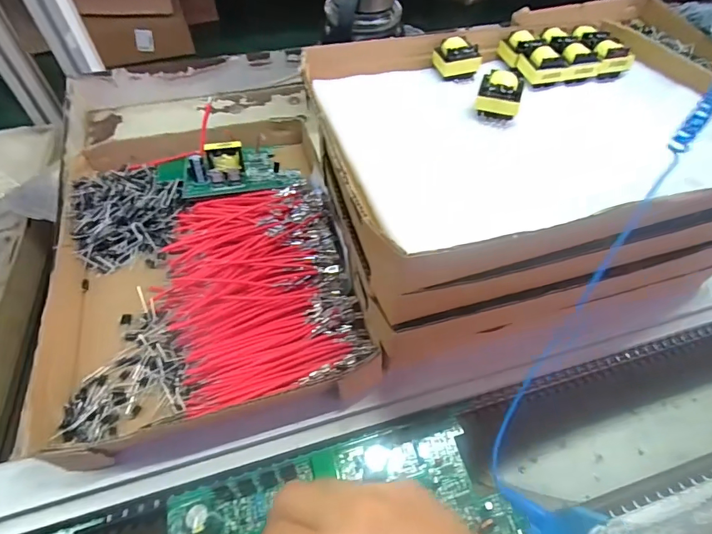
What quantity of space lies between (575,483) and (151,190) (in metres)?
0.48

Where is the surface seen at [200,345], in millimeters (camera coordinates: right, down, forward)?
(-115, 58, 328)

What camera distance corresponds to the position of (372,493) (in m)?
0.21

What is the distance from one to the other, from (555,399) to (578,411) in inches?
1.06

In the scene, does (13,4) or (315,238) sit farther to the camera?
(13,4)

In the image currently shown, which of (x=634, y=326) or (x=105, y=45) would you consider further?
(x=105, y=45)

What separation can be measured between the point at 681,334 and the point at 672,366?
0.301 ft

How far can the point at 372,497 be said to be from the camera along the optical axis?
20.3cm

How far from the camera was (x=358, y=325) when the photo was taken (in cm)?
32.9

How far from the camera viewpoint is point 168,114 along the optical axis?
1.835 feet

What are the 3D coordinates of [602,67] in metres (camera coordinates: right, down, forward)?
(0.214, -0.174, 0.358)

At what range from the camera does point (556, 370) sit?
338mm

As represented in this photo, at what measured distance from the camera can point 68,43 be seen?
2.298 feet

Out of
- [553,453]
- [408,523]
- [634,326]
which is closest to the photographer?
[408,523]

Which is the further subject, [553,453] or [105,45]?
[105,45]

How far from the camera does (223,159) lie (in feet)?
1.38

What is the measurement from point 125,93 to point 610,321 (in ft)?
1.92

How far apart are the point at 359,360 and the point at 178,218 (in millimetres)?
227

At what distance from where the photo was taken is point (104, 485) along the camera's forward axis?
0.953ft

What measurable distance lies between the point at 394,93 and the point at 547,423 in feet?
1.11

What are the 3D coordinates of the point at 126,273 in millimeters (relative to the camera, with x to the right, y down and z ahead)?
(-201, 6, 394)

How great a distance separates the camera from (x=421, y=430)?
31.1 centimetres

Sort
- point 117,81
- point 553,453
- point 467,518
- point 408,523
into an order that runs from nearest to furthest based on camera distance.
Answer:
1. point 408,523
2. point 467,518
3. point 553,453
4. point 117,81
